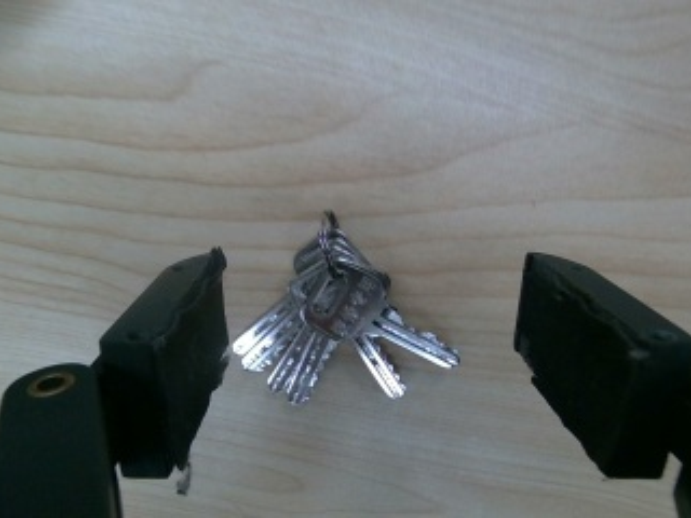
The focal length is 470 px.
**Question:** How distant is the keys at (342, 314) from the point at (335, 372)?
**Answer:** 2.3 centimeters

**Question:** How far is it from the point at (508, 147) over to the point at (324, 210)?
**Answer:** 5.8 centimeters

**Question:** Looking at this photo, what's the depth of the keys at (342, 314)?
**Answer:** 14.2 centimeters

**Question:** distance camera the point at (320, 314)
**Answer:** 14.2 centimeters

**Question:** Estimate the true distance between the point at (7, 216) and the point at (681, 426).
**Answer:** 17.2 centimeters

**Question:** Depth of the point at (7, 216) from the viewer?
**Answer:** 14.0 centimeters

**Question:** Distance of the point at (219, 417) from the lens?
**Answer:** 15.4 centimeters

